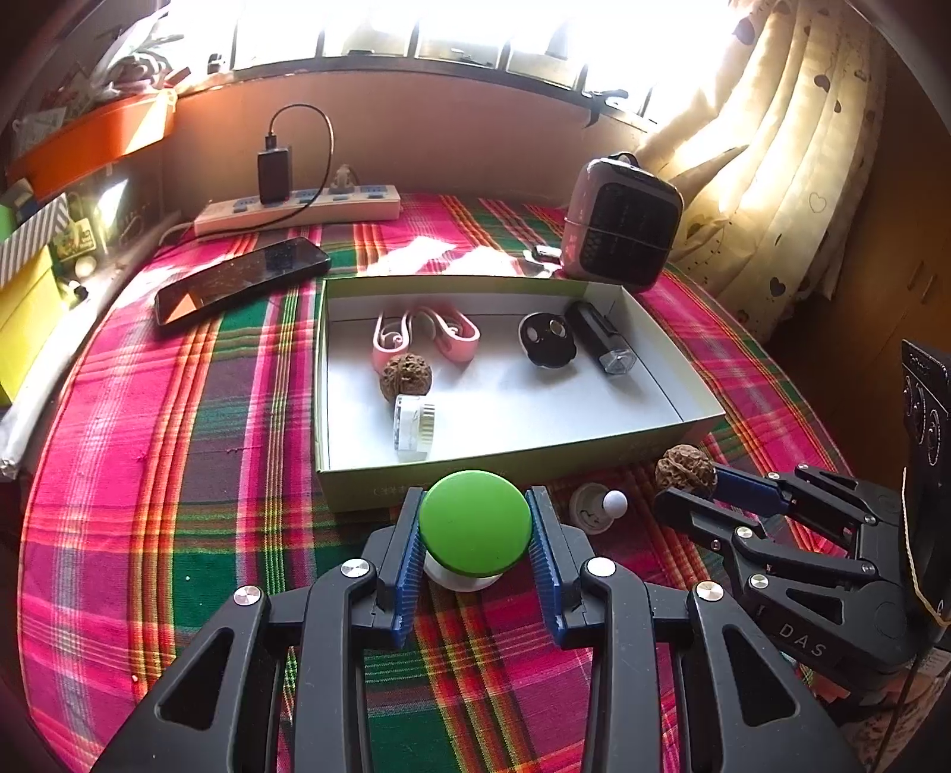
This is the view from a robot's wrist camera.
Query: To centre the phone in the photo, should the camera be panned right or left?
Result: left
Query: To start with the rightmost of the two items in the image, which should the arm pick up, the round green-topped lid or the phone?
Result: the round green-topped lid
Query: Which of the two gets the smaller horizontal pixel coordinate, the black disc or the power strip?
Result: the power strip
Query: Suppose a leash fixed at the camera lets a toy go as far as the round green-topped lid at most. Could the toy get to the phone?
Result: no
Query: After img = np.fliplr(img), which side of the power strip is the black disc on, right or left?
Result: left
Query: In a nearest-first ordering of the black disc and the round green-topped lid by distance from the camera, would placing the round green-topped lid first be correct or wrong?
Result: correct
